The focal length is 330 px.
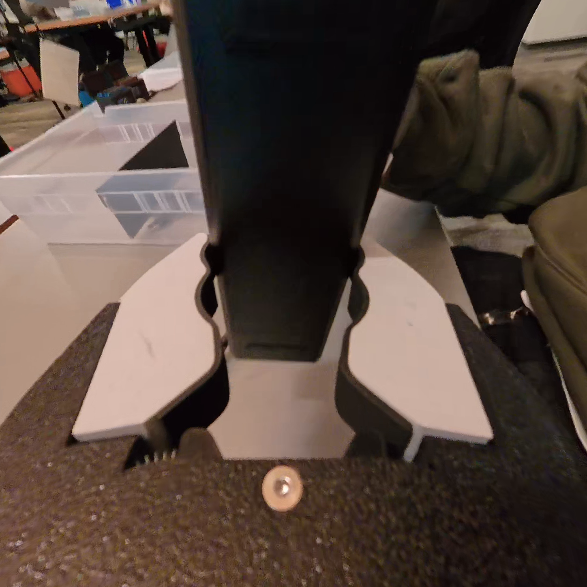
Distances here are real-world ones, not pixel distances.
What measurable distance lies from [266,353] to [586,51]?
173.08 inches

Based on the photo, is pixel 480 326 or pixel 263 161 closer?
pixel 263 161

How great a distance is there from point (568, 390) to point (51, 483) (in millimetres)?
286

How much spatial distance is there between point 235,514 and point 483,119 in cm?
31.9

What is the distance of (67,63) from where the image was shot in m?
2.555

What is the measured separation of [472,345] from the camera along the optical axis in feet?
0.263

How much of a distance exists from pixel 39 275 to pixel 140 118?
0.871 ft

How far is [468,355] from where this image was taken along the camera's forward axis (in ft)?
0.255

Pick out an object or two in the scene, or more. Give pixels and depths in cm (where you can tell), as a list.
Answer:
- black USB hub [287,127]: 7.4 cm
- clear plastic bin [85,187]
- sleeve [506,136]: 26.9 cm
- desk [1,317]: 33.2 cm

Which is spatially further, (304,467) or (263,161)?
(263,161)

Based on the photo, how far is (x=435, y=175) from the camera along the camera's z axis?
271 millimetres

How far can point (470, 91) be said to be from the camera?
243 millimetres

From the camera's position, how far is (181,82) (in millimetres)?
871

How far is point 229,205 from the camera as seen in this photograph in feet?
0.306

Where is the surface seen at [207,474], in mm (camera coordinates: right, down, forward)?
(-13, 28, 53)

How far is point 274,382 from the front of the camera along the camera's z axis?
0.827ft

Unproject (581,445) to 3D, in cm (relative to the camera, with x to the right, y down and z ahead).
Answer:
(17.8, 9.3, 21.7)

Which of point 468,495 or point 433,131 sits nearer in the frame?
point 468,495
